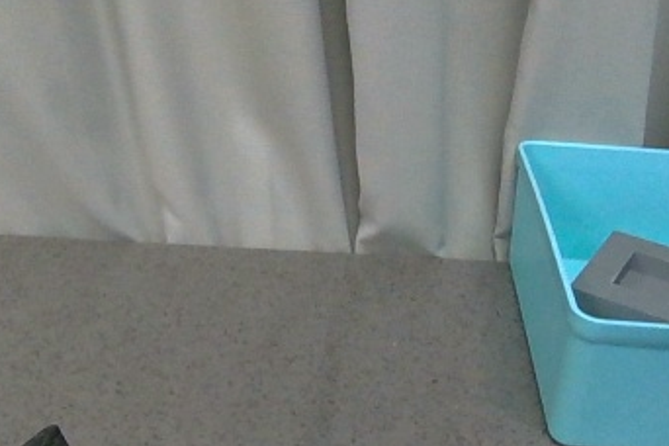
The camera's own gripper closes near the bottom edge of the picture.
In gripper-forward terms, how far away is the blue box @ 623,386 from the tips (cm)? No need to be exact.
Looks like 28 cm.
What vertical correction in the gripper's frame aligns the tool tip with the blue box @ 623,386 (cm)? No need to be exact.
Move the gripper 19 cm down.
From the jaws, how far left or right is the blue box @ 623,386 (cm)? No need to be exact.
Close to 16 cm to the right.
